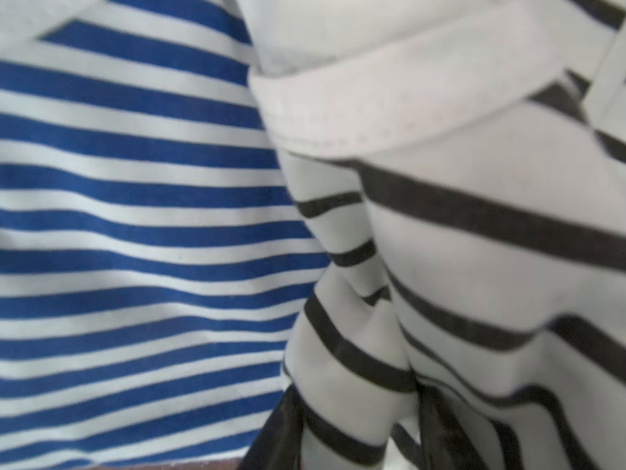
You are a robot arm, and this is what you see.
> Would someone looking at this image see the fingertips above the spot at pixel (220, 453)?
Yes.
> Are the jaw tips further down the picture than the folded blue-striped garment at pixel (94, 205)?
Yes.
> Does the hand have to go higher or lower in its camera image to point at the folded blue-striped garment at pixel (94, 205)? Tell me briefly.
Up.
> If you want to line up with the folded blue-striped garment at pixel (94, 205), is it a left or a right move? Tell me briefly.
Left, that's it.
